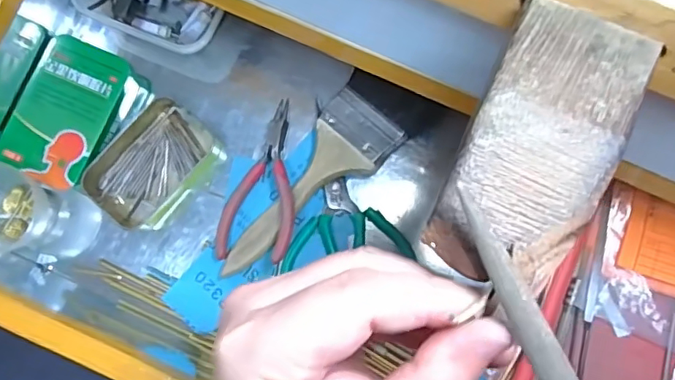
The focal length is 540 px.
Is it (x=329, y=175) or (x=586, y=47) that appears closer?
(x=586, y=47)

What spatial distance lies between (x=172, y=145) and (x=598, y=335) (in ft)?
1.119

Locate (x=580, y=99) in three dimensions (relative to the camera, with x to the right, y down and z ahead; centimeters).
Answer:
(7.6, -2.8, 17.0)

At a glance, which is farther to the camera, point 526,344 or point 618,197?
point 618,197

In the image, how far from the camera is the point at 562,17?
0.588ft

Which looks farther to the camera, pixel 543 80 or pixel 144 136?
pixel 144 136

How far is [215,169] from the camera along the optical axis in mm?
418

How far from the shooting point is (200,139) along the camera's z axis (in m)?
0.420

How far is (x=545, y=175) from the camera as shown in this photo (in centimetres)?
16.9

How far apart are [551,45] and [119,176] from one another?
13.25 inches

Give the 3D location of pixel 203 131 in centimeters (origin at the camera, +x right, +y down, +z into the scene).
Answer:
(-10.4, -4.5, 42.0)

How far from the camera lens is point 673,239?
37.5 centimetres

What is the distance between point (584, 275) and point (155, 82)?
14.05 inches

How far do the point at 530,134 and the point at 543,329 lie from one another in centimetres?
6.0

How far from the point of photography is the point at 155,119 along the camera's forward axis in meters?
0.415

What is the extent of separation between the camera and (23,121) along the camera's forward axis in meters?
0.399

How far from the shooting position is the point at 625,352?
1.242 ft

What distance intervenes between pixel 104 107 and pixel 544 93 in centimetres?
33.1

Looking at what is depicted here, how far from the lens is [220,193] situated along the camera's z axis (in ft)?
1.363

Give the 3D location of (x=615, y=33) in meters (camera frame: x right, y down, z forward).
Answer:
(0.091, -0.051, 0.178)

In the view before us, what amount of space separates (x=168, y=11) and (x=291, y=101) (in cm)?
12.2
